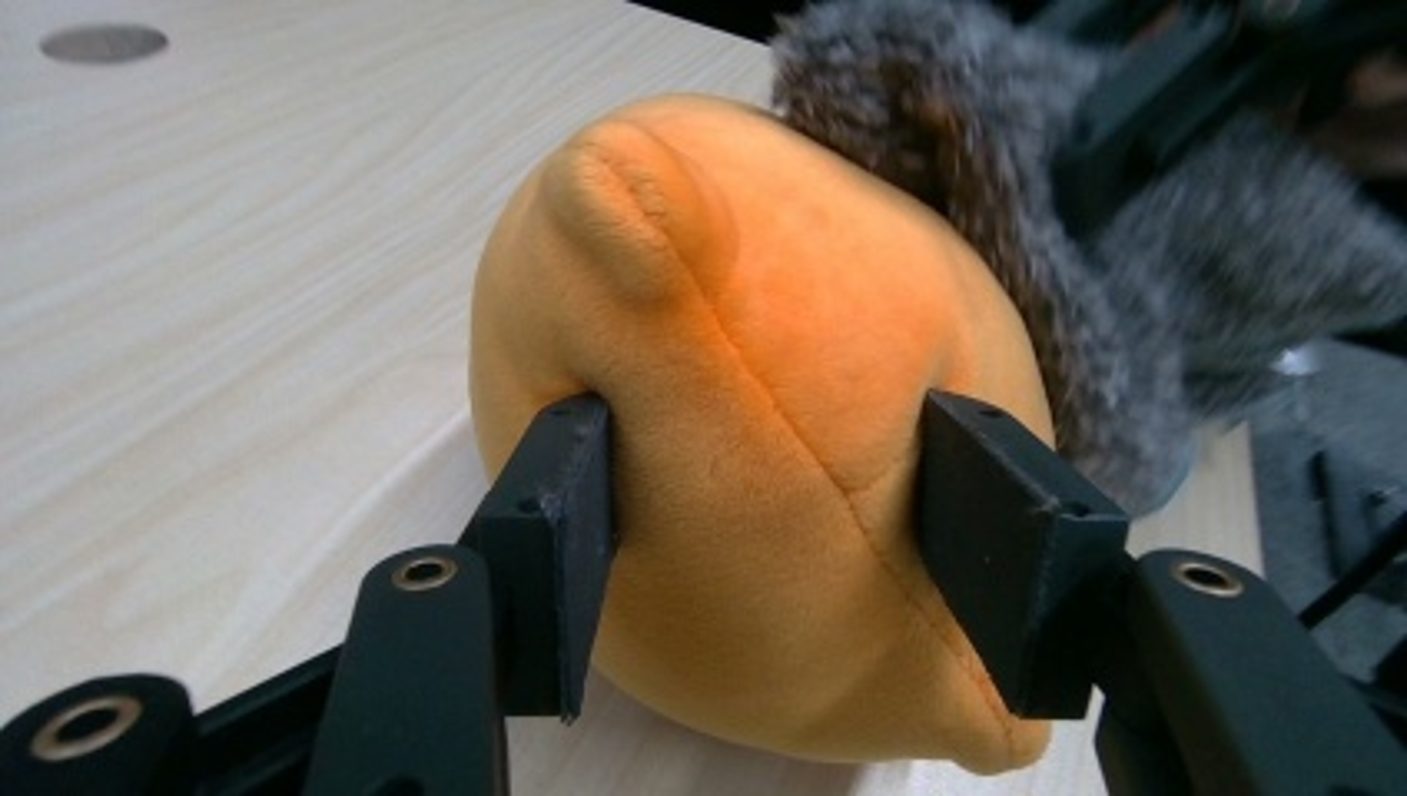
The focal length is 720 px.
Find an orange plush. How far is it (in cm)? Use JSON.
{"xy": [721, 283], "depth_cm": 8.8}
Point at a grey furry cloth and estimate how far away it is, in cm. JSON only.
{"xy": [1249, 260], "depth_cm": 14.3}
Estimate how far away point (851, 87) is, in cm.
11.6
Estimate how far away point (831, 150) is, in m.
0.118
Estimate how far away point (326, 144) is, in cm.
30.4
